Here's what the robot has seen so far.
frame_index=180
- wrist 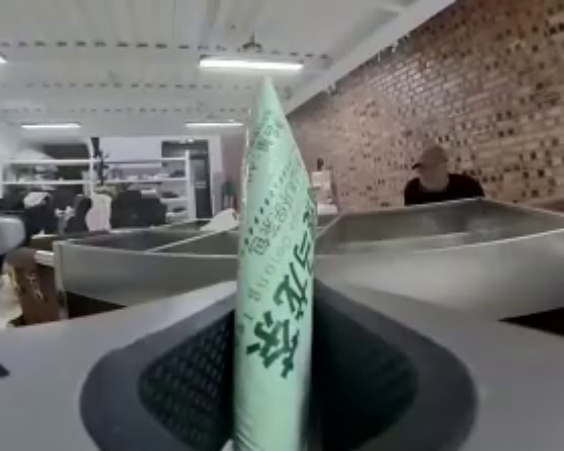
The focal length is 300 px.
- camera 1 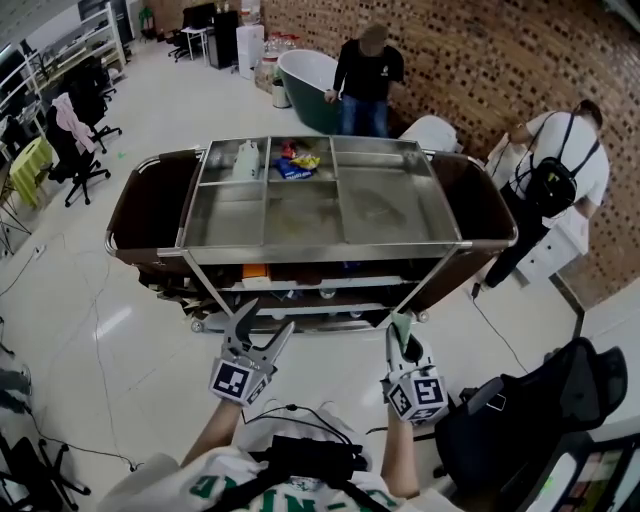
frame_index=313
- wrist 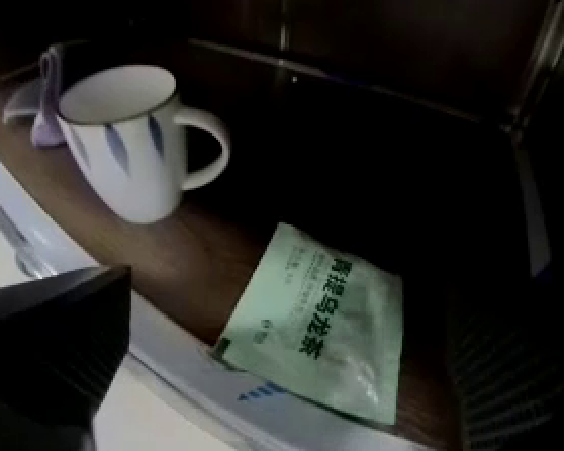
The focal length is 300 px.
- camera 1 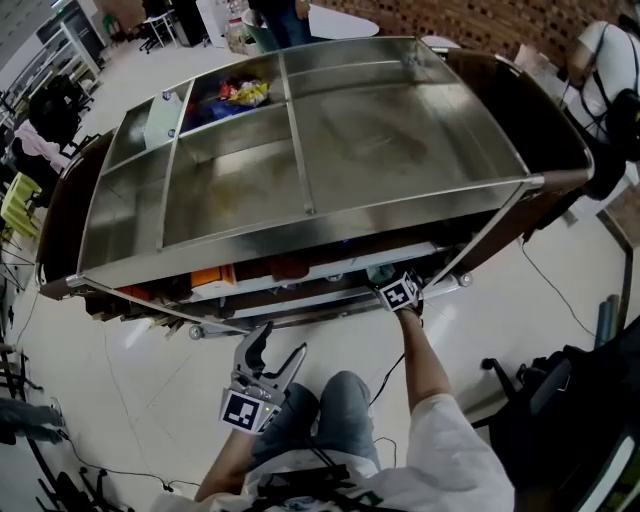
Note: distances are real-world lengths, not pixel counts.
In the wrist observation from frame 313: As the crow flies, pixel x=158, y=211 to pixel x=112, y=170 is 0.06 metres.
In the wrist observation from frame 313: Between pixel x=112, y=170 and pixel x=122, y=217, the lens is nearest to pixel x=112, y=170.
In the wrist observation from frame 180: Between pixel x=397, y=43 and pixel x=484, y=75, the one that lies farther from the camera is pixel x=397, y=43.
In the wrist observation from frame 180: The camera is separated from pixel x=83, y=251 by 0.45 metres.
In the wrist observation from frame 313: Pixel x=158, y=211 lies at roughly 0.25 metres from the camera.
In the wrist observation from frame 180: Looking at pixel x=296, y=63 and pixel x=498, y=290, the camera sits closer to pixel x=498, y=290.
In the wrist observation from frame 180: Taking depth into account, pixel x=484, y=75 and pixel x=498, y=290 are 2.31 metres apart.
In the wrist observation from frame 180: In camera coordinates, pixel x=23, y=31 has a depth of 2.31 metres.
